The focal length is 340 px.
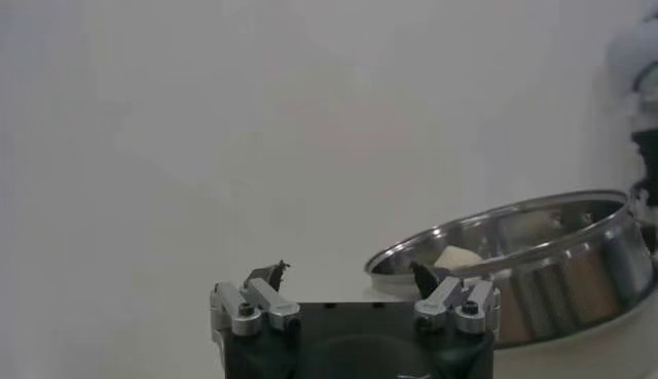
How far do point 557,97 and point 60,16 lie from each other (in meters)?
1.137

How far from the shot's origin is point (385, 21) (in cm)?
77.9

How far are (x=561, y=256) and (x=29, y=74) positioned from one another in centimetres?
86.2

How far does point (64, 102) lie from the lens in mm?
630

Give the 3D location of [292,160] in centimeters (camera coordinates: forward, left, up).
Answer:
(71.2, 8.0, 6.4)

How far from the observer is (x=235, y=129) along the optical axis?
2.272 ft

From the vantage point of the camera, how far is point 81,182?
63.3 centimetres

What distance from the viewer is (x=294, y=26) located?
733mm

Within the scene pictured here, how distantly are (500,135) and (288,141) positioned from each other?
1.704ft

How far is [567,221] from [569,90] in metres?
0.633

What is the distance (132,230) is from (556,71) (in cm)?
107.9

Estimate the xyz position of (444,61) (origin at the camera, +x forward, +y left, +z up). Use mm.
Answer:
(805, -273, 309)

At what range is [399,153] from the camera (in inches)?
30.07

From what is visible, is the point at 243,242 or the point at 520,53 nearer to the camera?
the point at 243,242

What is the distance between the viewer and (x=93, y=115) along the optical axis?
2.099 feet

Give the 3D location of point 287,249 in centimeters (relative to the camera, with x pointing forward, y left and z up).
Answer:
(69.9, 8.9, -12.1)

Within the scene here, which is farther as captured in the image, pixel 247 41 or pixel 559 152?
pixel 559 152

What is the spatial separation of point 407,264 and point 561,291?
225 millimetres

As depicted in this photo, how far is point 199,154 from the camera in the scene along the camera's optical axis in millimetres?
676

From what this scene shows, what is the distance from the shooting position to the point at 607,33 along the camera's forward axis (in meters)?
0.926

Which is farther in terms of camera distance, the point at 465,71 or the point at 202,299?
the point at 465,71
